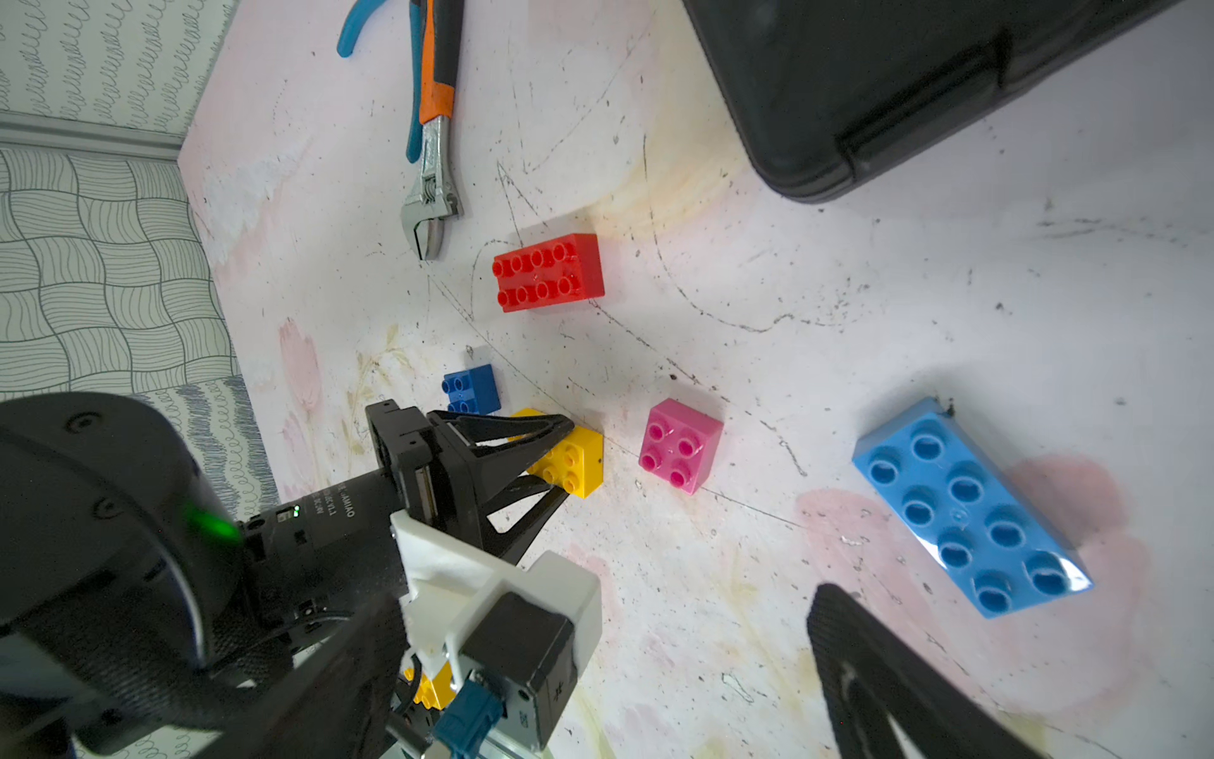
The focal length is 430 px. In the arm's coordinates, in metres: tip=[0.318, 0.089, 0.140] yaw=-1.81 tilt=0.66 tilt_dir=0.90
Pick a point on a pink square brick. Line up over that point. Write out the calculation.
Pink square brick: pixel (679, 443)
Spot straight below the gripper: (764, 440)
Gap right in the image ≈ -0.033 m
Gap up in the image ≈ -0.002 m
Image right, in the arm's axes = (cos(yaw), sin(yaw)) = (cos(-1.81), sin(-1.81)) = (-0.237, -0.972)
Image up, in the arm's axes = (-sin(yaw), cos(yaw)) = (0.972, -0.237)
Move = gap right × image right + gap up × image up = -0.033 × (-0.237, -0.972) + (-0.002) × (0.972, -0.237) = (0.006, 0.033) m
Target = tip + move = (0.318, 0.089) + (0.006, 0.033) = (0.324, 0.122) m
Distance to move = √(0.006² + 0.033²) = 0.034 m
Lined up before the move (within 0.02 m)? 0.034 ≥ 0.02, so no
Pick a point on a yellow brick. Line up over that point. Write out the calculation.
Yellow brick: pixel (585, 453)
Spot straight below the gripper: (764, 440)
Gap right in the image ≈ -0.093 m
Gap up in the image ≈ -0.023 m
Image right, in the arm's axes = (cos(yaw), sin(yaw)) = (cos(-1.81), sin(-1.81)) = (-0.237, -0.972)
Image up, in the arm's axes = (-sin(yaw), cos(yaw)) = (0.972, -0.237)
Move = gap right × image right + gap up × image up = -0.093 × (-0.237, -0.972) + (-0.023) × (0.972, -0.237) = (0.000, 0.096) m
Target = tip + move = (0.318, 0.089) + (0.000, 0.096) = (0.318, 0.185) m
Distance to move = √(0.000² + 0.096²) = 0.096 m
Lined up before the move (within 0.02 m)? 0.096 ≥ 0.02, so no
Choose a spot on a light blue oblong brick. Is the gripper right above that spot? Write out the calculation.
Light blue oblong brick: pixel (970, 505)
Spot straight below the gripper: (764, 440)
Gap right in the image ≈ 0.072 m
Gap up in the image ≈ 0.001 m
Image right, in the arm's axes = (cos(yaw), sin(yaw)) = (cos(-1.81), sin(-1.81)) = (-0.237, -0.972)
Image up, in the arm's axes = (-sin(yaw), cos(yaw)) = (0.972, -0.237)
Move = gap right × image right + gap up × image up = 0.072 × (-0.237, -0.972) + 0.001 × (0.972, -0.237) = (-0.016, -0.070) m
Target = tip + move = (0.318, 0.089) + (-0.016, -0.070) = (0.302, 0.019) m
Distance to move = √((-0.016)² + (-0.070)²) = 0.072 m
Lined up (within 0.02 m)? 0.072 ≥ 0.02, so no
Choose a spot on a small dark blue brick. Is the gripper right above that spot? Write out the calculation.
Small dark blue brick: pixel (473, 388)
Spot straight below the gripper: (764, 440)
Gap right in the image ≈ -0.190 m
Gap up in the image ≈ -0.001 m
Image right, in the arm's axes = (cos(yaw), sin(yaw)) = (cos(-1.81), sin(-1.81)) = (-0.237, -0.972)
Image up, in the arm's axes = (-sin(yaw), cos(yaw)) = (0.972, -0.237)
Move = gap right × image right + gap up × image up = -0.190 × (-0.237, -0.972) + (-0.001) × (0.972, -0.237) = (0.044, 0.185) m
Target = tip + move = (0.318, 0.089) + (0.044, 0.185) = (0.362, 0.274) m
Distance to move = √(0.044² + 0.185²) = 0.190 m
Lined up (within 0.02 m)? 0.190 ≥ 0.02, so no
